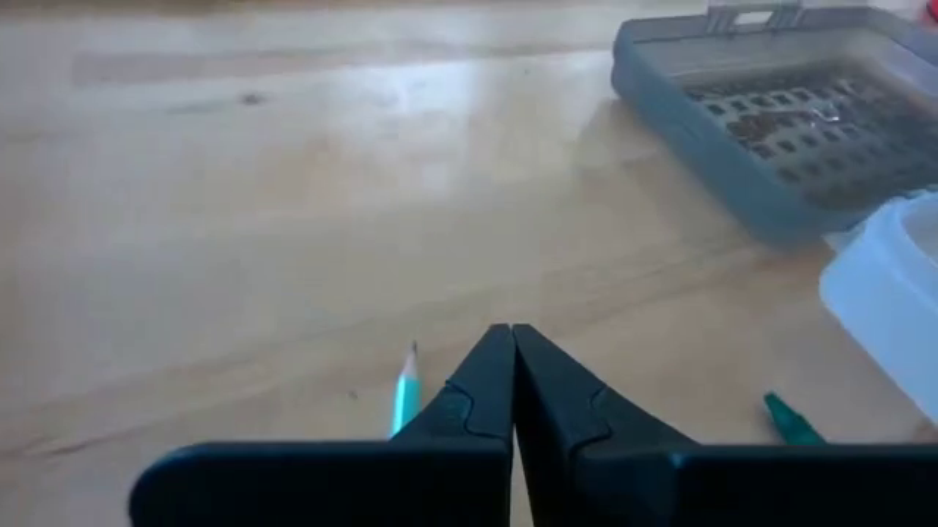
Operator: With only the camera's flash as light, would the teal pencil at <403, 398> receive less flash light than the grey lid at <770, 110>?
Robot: no
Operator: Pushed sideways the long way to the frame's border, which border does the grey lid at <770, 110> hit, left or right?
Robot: left
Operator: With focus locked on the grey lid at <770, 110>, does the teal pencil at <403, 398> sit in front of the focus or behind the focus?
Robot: in front of the focus
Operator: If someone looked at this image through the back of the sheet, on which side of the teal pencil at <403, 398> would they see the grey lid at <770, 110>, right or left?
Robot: left
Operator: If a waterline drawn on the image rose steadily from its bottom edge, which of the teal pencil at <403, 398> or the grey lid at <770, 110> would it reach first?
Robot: the teal pencil
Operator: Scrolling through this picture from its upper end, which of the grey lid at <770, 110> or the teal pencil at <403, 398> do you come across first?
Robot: the grey lid
